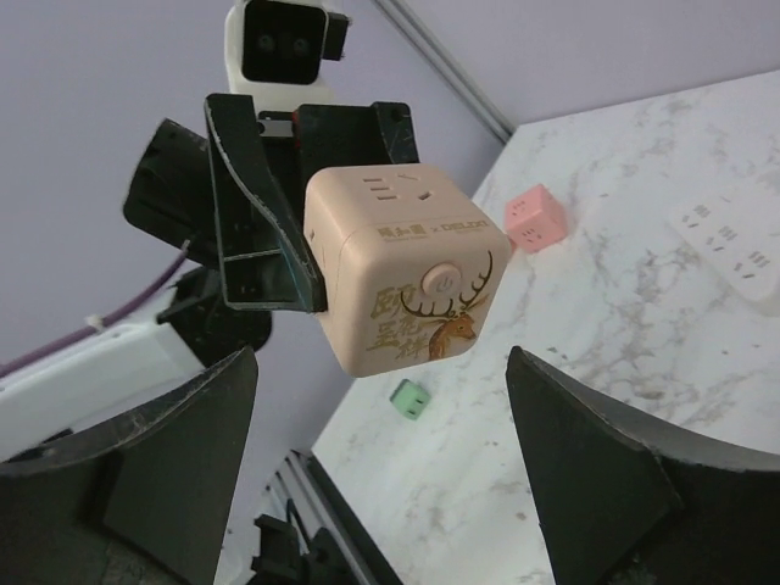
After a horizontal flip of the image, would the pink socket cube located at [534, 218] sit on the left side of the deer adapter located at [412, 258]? Yes
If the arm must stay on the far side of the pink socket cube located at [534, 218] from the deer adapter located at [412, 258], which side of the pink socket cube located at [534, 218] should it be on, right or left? Right
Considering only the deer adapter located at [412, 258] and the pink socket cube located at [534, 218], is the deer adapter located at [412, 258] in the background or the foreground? The foreground
